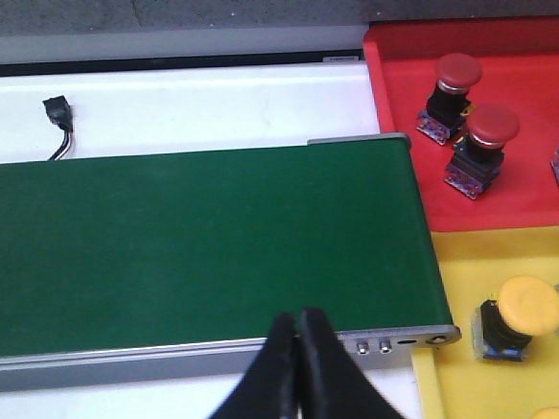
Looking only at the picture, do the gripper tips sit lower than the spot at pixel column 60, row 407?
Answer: nope
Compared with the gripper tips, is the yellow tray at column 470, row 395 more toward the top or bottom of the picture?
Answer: bottom
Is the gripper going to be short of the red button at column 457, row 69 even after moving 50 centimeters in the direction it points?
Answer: nope
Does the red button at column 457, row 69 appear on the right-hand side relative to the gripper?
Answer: yep
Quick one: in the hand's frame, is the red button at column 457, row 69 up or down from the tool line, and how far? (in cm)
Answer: up by 4.9 centimeters
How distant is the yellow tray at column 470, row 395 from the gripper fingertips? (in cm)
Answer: approximately 25.4 centimeters
